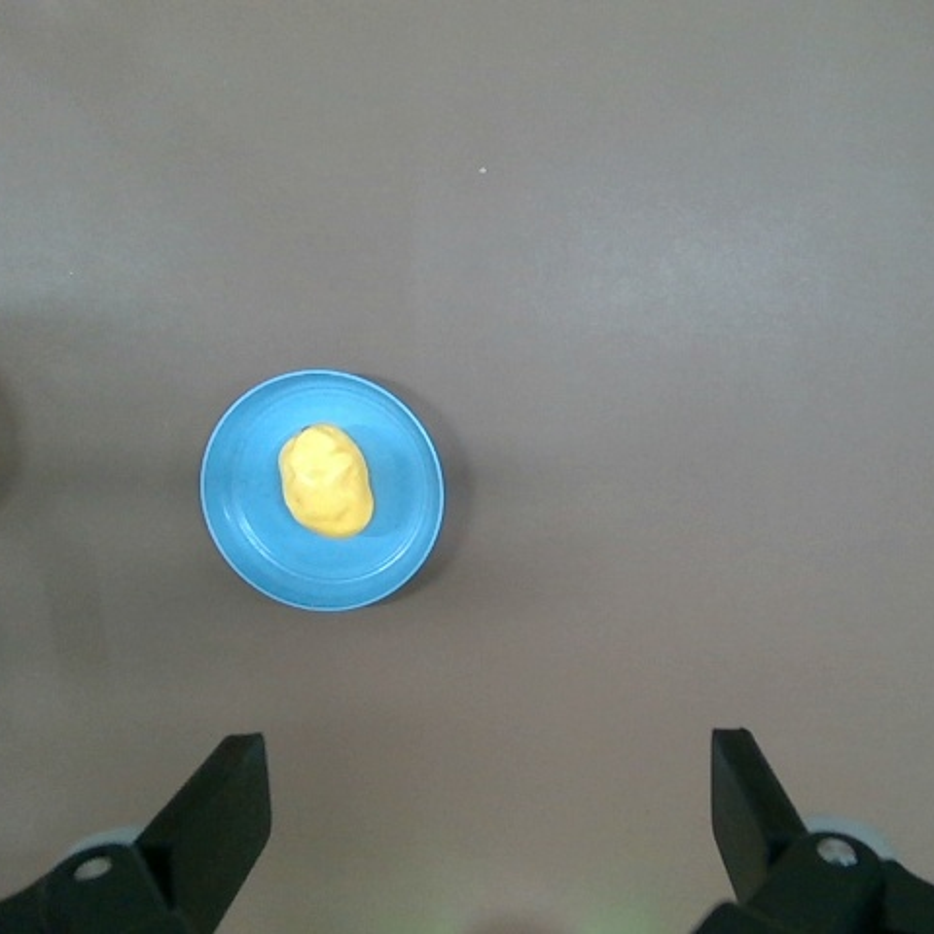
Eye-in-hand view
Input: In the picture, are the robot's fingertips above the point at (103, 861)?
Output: yes
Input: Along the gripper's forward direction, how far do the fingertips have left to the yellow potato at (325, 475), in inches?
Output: 16.2
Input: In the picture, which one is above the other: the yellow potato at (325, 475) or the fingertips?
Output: the yellow potato at (325, 475)
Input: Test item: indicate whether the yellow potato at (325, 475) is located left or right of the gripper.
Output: left
